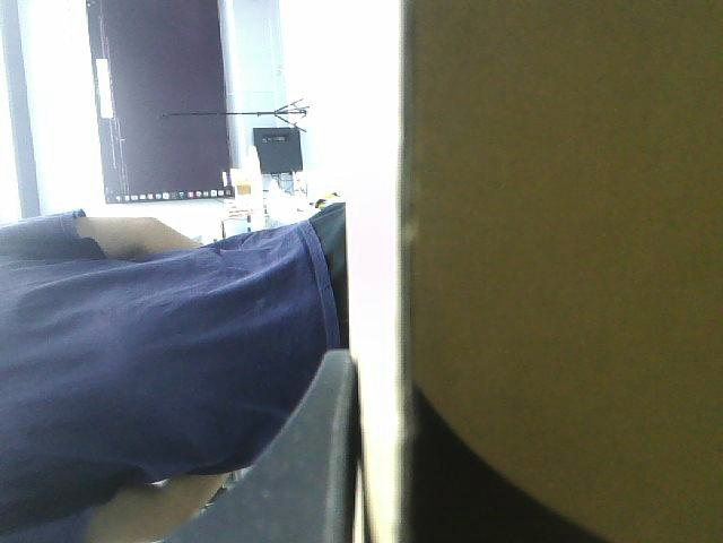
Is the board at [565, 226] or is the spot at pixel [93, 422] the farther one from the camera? The spot at pixel [93, 422]
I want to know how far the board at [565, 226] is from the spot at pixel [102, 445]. 0.740 meters
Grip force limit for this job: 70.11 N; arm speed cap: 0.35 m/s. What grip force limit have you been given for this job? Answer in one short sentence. The grip force limit is 70.11 N.
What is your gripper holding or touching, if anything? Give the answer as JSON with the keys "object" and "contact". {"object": "flat brown item with a pale edge", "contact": "its edge is between the fingers, but whether it is firmly gripped is unclear"}
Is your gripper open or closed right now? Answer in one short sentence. My gripper is at least partly open, with its fingers apart.
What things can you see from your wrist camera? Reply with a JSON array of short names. ["brown panel with a pale edge", "dark gripper fingers", "person in a navy blue shirt", "dark screen with a row of small icons", "black box-like object", "thin dark pole"]
